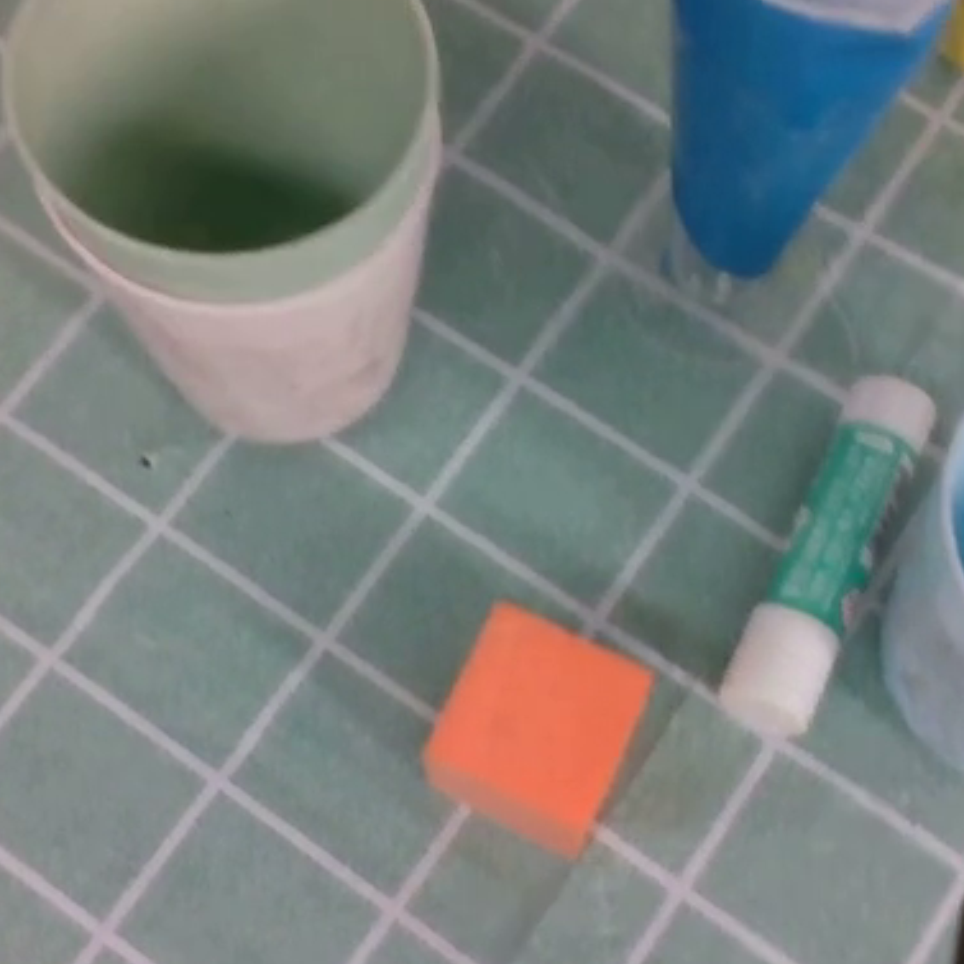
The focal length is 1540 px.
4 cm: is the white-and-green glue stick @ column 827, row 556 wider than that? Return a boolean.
false

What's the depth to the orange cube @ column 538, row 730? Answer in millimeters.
322 mm

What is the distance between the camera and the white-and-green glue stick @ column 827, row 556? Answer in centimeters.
36.5 cm

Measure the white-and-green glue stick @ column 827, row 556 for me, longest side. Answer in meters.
0.093 m

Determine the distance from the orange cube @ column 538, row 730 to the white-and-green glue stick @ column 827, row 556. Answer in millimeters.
91 mm

